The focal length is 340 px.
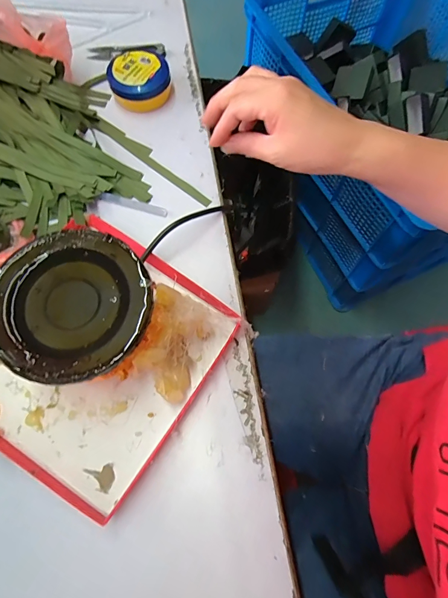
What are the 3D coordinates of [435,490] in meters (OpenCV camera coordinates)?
(0.145, 0.132, 0.235)

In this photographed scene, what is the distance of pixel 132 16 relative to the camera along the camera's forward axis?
1.581 feet

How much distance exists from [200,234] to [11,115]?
0.814 feet

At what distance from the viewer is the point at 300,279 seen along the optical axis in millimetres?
1117

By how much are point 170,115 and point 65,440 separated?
378mm

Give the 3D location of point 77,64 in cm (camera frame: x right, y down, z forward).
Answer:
(-19.7, -31.5, 45.9)

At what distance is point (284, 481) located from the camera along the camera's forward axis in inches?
19.16

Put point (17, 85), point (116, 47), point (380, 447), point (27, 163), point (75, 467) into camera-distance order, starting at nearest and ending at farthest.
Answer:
point (75, 467) < point (380, 447) < point (27, 163) < point (17, 85) < point (116, 47)

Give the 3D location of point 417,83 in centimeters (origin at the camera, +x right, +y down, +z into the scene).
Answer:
(54.9, -61.2, 96.8)

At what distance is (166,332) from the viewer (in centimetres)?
26.8

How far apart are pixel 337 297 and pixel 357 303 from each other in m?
0.06

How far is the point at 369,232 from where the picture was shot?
0.81m

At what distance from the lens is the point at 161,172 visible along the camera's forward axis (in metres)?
0.39

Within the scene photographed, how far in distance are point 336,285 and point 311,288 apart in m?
0.08

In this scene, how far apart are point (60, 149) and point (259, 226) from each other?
640 mm

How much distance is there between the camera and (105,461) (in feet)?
0.91

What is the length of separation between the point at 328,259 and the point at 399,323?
282 millimetres

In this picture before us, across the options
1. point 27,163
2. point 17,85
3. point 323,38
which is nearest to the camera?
point 27,163

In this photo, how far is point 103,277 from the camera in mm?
263

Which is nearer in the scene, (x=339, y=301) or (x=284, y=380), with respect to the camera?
(x=284, y=380)

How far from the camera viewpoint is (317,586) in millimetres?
382

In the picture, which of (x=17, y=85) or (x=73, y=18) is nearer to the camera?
(x=17, y=85)
